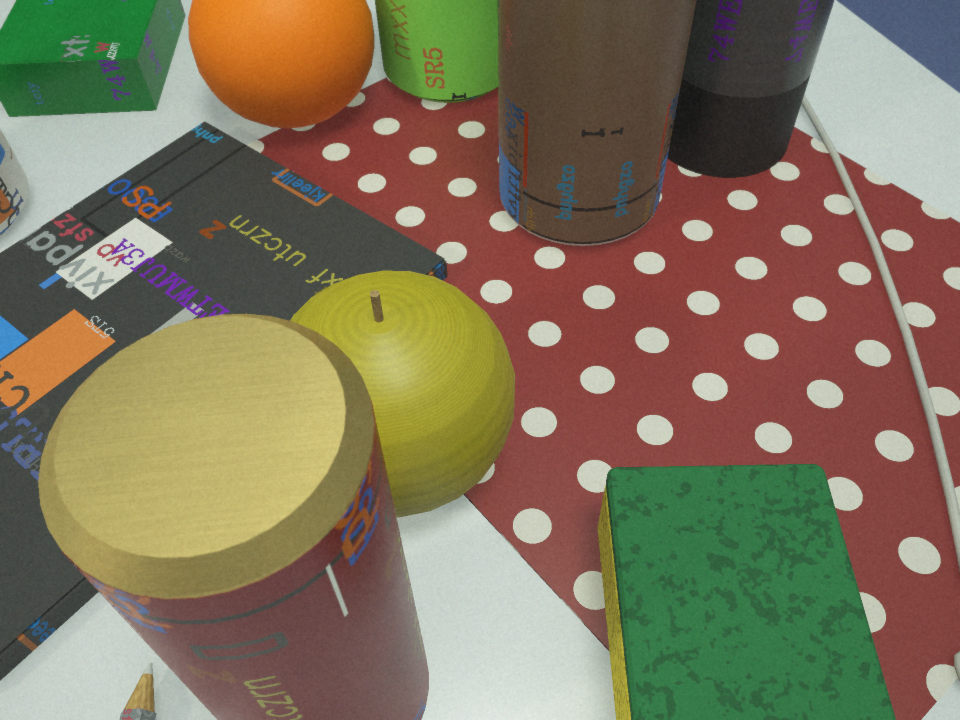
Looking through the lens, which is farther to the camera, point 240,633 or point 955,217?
point 955,217

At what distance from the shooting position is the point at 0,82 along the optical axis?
1.286 feet

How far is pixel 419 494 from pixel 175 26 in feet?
1.047

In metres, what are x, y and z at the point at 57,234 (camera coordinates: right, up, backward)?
(-0.167, 0.049, -0.342)

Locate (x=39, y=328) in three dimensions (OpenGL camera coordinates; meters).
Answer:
(-0.159, 0.011, -0.312)

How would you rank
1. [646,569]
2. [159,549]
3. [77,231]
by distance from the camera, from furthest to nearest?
[77,231], [646,569], [159,549]

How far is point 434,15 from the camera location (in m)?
0.363

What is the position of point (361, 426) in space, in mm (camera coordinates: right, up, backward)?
(-19, -11, -138)

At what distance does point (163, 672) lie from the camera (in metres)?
0.246

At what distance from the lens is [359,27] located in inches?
14.16

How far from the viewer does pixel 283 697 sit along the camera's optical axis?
16.2 cm

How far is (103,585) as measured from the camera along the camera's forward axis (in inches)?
4.98

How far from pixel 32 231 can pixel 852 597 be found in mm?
332

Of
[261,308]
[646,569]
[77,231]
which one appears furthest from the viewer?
[77,231]

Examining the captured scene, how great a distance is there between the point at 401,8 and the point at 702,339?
0.188 meters

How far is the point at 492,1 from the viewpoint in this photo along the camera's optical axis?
1.201 ft

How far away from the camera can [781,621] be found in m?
0.214

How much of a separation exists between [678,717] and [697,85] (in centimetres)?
23.9

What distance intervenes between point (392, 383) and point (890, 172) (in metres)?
0.259

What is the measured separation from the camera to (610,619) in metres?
0.240

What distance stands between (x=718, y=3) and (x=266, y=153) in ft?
0.649

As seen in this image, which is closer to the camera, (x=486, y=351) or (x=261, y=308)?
(x=486, y=351)

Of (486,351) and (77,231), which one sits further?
(77,231)
